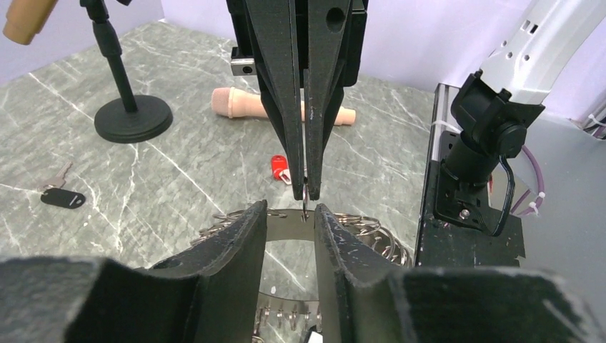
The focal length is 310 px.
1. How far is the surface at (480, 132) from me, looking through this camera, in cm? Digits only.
36.1
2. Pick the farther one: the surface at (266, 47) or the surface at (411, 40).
surface at (411, 40)
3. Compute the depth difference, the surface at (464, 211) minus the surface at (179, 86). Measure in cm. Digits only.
-17.2
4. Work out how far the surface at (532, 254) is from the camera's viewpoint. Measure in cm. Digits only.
37.0
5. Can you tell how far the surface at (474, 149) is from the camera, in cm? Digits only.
40.3
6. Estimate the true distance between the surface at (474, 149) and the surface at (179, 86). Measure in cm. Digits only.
49.6
